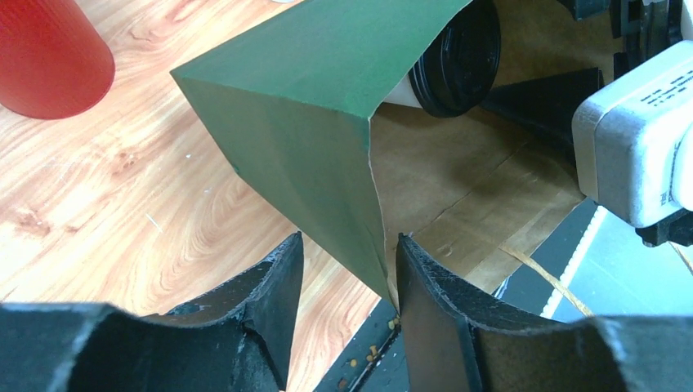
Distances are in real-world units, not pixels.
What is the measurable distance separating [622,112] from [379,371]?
0.31 metres

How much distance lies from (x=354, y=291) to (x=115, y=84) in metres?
0.31

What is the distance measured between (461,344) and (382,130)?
10.44 inches

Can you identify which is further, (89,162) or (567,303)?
(567,303)

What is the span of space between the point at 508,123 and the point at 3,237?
42.2 centimetres

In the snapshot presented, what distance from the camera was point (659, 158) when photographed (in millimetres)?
94

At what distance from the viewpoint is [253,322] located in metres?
0.07

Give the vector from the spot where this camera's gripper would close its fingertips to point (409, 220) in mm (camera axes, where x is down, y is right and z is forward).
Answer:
(-4, 35, 66)

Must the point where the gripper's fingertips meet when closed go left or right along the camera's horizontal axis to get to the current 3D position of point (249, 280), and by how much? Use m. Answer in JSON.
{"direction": "left", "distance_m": 0.026}

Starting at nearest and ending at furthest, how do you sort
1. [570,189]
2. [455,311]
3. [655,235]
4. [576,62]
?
[455,311]
[655,235]
[570,189]
[576,62]

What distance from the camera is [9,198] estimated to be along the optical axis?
0.30m

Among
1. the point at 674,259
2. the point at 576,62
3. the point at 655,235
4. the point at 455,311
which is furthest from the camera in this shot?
the point at 674,259

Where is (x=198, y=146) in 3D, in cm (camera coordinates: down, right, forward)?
(-5.3, -15.4, 35.0)

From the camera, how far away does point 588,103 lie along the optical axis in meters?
0.11

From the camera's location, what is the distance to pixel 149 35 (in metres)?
0.37

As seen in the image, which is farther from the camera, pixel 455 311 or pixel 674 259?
pixel 674 259

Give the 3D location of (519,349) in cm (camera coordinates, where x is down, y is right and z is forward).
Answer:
(2.0, 2.2, 4.6)

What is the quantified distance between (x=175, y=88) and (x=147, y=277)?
189 mm

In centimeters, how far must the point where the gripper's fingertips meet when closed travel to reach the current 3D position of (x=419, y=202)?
8.8

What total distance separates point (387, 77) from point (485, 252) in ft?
0.34

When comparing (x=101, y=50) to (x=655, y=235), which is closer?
(x=655, y=235)

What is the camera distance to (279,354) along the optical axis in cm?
9.5

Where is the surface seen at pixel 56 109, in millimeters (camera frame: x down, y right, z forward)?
(-81, -268, 316)

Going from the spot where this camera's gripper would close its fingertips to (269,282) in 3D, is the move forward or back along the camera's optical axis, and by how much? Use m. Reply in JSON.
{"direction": "back", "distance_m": 0.058}

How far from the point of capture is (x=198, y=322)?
60mm

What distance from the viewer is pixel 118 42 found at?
0.36 meters

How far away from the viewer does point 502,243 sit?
0.17 m
